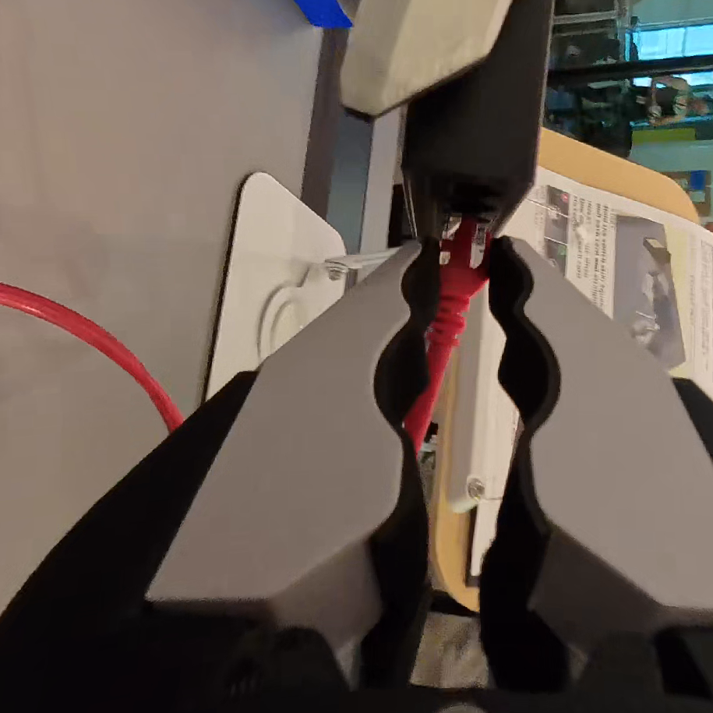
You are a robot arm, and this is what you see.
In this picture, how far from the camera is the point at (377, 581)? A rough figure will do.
I'd say 3 inches.
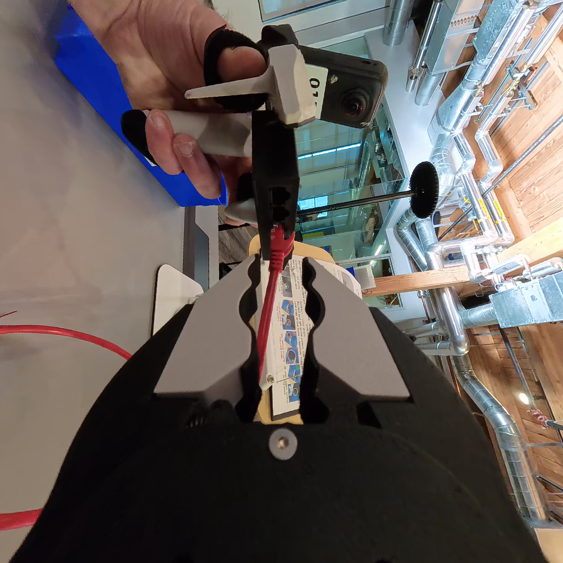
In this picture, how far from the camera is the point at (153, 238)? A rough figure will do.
I'd say 16 inches.
